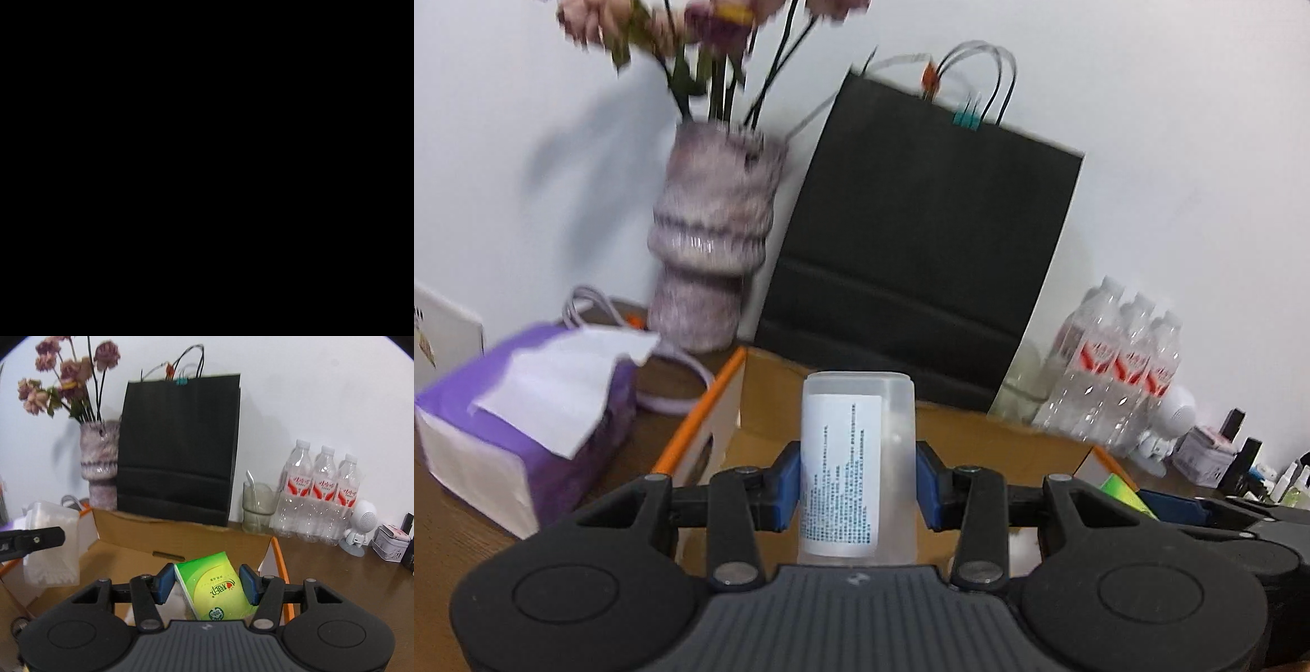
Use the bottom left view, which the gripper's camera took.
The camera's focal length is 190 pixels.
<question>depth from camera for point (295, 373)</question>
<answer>Its depth is about 31.0 cm.</answer>
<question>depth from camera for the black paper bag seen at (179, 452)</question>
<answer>Its depth is about 35.3 cm.</answer>
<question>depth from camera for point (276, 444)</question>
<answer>Its depth is about 40.2 cm.</answer>
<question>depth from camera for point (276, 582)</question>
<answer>Its depth is about 8.9 cm.</answer>
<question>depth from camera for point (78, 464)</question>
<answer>Its depth is about 55.4 cm.</answer>
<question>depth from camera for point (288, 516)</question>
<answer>Its depth is about 41.8 cm.</answer>
